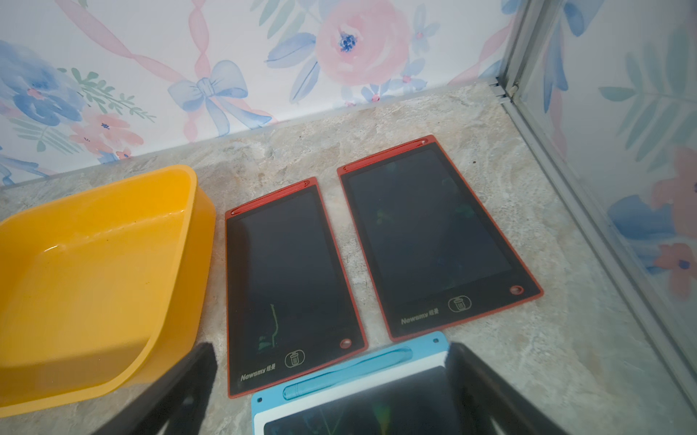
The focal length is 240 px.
The writing tablet @ (294, 323) lies roughly 0.18 meters from the fingertips.
